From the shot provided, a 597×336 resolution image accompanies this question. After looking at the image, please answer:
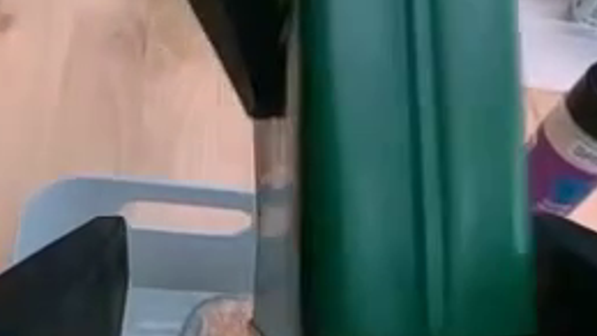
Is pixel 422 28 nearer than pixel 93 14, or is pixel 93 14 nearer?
pixel 422 28

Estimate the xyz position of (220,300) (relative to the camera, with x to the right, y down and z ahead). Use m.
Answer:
(-0.032, 0.054, 0.306)

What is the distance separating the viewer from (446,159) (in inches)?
3.48

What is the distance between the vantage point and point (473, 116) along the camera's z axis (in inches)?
3.51

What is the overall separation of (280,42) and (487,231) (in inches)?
1.73

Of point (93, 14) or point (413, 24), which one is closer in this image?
point (413, 24)

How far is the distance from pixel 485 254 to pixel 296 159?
0.025m

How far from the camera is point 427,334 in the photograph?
0.086 metres

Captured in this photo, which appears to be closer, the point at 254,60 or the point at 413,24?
the point at 413,24

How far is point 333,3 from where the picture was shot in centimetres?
8.8

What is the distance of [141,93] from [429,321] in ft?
1.234

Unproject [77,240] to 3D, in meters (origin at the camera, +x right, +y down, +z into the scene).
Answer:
(-0.029, 0.009, 0.096)

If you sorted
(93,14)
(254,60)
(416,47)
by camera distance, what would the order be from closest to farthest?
1. (416,47)
2. (254,60)
3. (93,14)

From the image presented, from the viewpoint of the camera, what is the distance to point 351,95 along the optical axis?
0.286 feet

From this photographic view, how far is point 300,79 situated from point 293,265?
23 millimetres

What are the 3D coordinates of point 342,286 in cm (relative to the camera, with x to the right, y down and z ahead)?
(0.5, 1.3, 8.5)

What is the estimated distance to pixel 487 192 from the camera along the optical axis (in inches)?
3.51

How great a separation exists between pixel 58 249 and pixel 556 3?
0.598 m

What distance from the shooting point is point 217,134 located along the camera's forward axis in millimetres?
439

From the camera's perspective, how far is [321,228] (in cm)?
8.7

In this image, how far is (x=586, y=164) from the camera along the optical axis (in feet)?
1.339

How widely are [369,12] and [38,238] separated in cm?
23.9

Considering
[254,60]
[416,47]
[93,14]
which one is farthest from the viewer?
[93,14]
